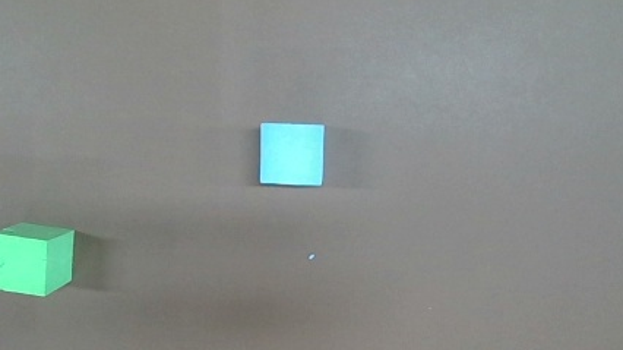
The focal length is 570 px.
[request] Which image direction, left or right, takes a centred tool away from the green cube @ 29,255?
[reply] right
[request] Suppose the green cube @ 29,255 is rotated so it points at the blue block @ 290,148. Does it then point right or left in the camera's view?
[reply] right
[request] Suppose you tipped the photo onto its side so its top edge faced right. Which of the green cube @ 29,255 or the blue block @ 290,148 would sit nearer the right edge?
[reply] the blue block
